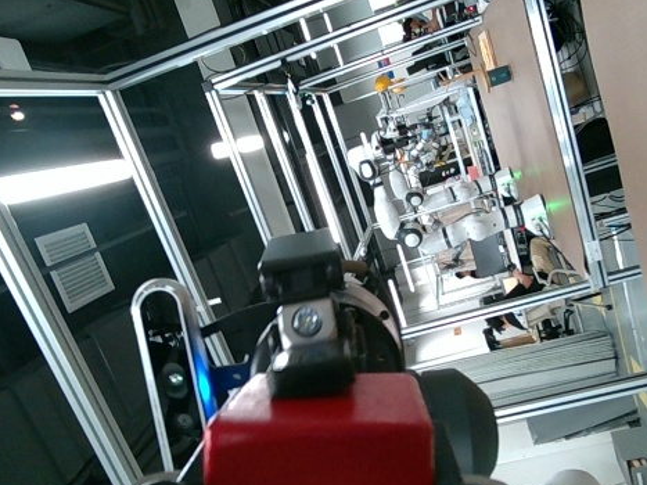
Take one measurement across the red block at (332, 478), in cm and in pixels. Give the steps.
Physical size: about 4.9 cm
Endpoints: (205, 478), (432, 478)
Apparent size = 432 - 205 = 227 px
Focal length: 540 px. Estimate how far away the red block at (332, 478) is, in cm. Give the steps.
Depth = focal length * physical size / apparent size = 540 * 4.9 / 227 = 11.7 cm
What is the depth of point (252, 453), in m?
0.116
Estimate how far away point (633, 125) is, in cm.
112.4
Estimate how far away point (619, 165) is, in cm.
129.7
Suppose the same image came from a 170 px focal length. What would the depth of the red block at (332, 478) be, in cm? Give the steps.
Depth = focal length * physical size / apparent size = 170 * 4.9 / 227 = 3.7 cm
